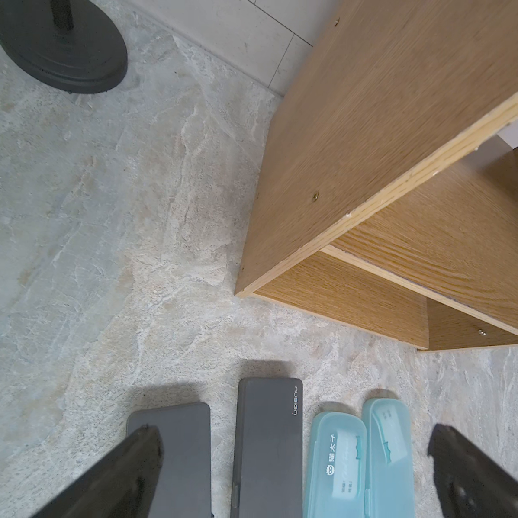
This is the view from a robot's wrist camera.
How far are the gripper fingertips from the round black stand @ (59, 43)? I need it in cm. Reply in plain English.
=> Right now, the round black stand @ (59, 43) is 40.7 cm from the gripper tips.
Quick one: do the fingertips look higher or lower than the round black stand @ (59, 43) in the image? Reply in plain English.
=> In the image, the fingertips appear lower than the round black stand @ (59, 43).
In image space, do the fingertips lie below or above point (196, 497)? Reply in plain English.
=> The fingertips appear above point (196, 497) in the picture.
